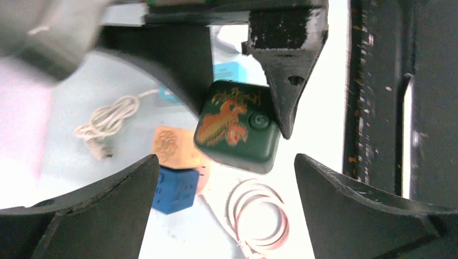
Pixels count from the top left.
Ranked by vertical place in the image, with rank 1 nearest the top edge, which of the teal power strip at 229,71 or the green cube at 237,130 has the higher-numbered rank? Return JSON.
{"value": "the green cube"}
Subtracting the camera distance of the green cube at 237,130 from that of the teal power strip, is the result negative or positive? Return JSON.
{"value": "positive"}
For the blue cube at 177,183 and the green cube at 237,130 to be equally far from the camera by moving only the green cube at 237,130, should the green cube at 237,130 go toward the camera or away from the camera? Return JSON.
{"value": "away from the camera"}
